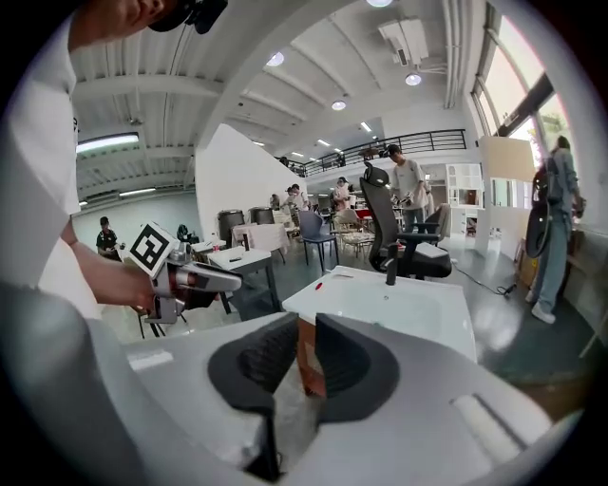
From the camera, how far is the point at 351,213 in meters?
2.45 m
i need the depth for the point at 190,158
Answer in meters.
2.51 m
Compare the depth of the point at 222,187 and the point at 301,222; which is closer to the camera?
the point at 301,222
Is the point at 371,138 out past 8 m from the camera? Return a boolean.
false
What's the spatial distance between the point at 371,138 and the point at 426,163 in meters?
2.71 m
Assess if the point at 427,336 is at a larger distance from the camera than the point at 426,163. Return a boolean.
false
